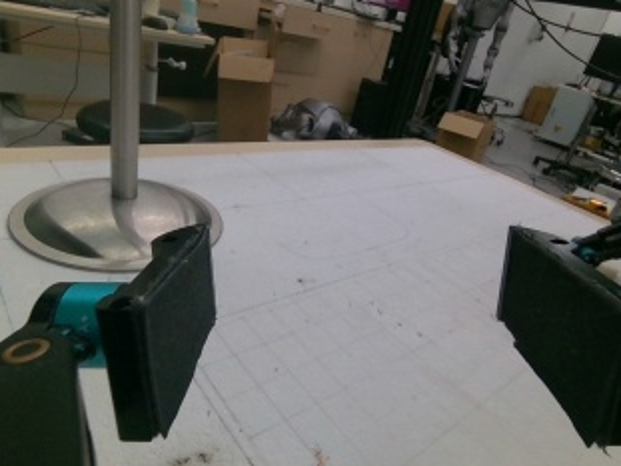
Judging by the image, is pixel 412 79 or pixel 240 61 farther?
pixel 240 61

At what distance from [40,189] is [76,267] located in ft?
0.36

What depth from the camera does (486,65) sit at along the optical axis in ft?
11.50

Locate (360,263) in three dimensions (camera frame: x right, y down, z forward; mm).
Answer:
(41, 24, 352)

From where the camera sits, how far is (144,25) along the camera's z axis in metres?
1.53

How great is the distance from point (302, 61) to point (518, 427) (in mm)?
3010

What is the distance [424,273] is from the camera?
360mm

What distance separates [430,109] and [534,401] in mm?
3677

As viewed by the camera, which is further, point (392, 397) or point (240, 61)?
point (240, 61)

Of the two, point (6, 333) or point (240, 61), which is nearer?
point (6, 333)

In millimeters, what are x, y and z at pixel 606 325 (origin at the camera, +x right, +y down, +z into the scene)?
(47, 15, 68)

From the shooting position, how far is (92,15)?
4.715ft

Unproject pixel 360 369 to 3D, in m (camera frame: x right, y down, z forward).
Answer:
(0.028, 0.077, 0.246)

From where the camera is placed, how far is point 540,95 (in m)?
4.90

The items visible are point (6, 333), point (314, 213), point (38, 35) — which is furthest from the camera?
point (38, 35)

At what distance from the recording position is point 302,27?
269.3 centimetres

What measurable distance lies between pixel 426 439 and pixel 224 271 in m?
0.17

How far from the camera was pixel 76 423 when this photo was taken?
4.9 centimetres

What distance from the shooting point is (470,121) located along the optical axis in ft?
9.32

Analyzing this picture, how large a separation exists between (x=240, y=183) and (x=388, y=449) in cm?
31.0

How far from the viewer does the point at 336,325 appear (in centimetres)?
27.7

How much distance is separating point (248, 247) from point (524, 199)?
44.2 cm

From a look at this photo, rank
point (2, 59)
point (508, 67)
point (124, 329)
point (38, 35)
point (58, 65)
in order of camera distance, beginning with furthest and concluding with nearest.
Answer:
point (508, 67)
point (38, 35)
point (58, 65)
point (2, 59)
point (124, 329)
